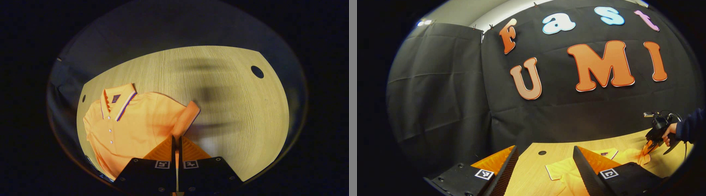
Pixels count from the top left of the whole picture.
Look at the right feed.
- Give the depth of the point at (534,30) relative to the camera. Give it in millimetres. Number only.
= 643
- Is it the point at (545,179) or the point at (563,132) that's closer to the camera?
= point at (545,179)
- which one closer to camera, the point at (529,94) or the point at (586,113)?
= point at (586,113)
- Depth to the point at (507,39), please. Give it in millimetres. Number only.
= 775
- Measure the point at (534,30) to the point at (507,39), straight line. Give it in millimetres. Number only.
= 257
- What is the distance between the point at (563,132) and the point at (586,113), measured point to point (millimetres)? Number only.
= 223
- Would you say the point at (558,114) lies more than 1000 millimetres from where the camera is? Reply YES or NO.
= NO
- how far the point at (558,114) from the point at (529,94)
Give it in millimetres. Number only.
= 254
